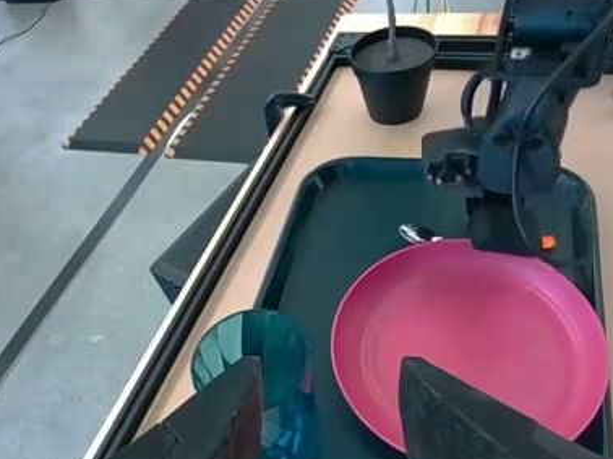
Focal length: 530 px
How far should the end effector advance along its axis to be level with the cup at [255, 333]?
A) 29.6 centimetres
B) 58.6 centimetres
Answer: A)
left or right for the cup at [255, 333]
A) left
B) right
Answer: A)
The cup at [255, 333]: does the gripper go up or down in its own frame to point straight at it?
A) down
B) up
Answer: A)
